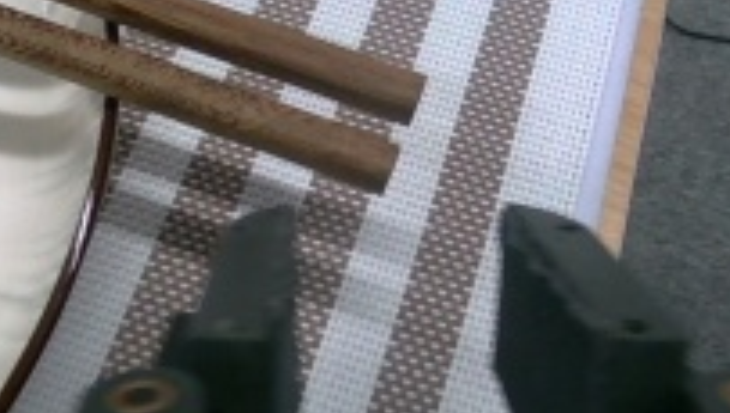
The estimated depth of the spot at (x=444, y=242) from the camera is 14 cm.
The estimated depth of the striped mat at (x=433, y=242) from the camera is 14 cm.
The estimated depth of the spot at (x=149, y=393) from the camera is 7 cm.
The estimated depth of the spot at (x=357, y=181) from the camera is 11 cm.
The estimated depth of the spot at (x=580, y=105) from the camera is 16 cm.
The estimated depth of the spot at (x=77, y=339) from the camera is 13 cm.
